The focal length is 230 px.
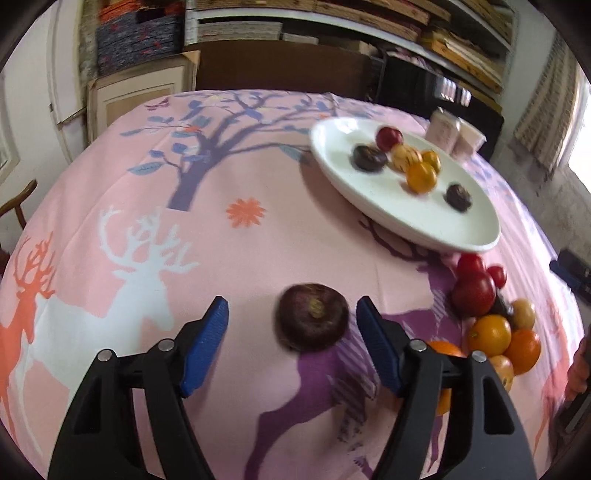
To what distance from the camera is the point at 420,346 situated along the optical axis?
2.72 inches

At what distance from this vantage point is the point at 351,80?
0.867 meters

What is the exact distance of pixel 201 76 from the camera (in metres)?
0.781

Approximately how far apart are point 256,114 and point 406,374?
38.1cm

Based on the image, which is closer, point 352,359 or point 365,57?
point 352,359

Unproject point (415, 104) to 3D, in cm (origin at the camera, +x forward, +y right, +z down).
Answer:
(86.3, 62.2, -69.8)

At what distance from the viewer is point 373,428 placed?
92mm

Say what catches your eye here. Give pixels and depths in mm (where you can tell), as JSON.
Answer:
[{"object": "wooden chair", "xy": [19, 199]}, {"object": "dark maroon round fruit", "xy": [312, 318], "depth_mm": 115}, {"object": "white oval plate", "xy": [332, 148], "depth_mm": 253}]

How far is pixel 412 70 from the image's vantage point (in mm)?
731

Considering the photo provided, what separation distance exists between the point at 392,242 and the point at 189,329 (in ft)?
0.551

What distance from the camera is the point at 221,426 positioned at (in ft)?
0.280

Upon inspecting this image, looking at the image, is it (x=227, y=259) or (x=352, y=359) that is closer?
(x=352, y=359)

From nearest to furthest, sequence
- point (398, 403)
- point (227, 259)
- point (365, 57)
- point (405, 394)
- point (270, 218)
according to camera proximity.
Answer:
point (405, 394) → point (398, 403) → point (227, 259) → point (270, 218) → point (365, 57)

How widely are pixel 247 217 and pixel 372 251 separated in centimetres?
10.5

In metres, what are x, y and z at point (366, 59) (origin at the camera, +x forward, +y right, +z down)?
(0.783, 0.359, -0.884)

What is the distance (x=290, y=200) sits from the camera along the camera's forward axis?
19.8 cm

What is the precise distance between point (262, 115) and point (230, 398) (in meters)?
0.372

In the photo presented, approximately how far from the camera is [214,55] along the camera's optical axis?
28.54 inches
